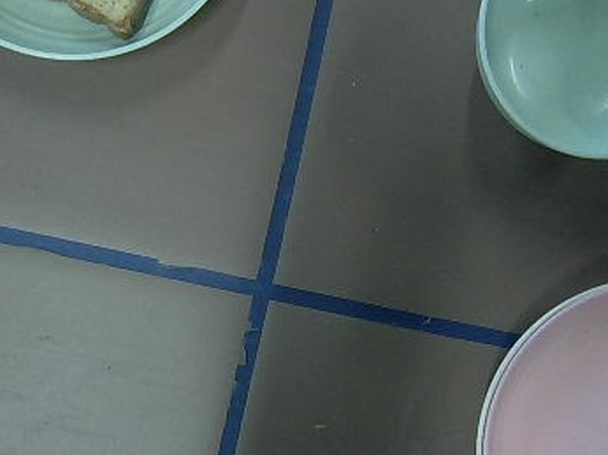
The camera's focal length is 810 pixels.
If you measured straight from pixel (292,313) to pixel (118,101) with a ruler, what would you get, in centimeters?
around 16.2 cm

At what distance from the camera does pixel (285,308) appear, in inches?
around 19.0 in

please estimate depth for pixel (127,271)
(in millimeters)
around 475 mm

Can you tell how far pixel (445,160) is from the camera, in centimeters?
around 49.3 cm

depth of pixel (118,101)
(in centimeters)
around 47.6 cm

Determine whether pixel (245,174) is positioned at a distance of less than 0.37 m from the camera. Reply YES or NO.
NO

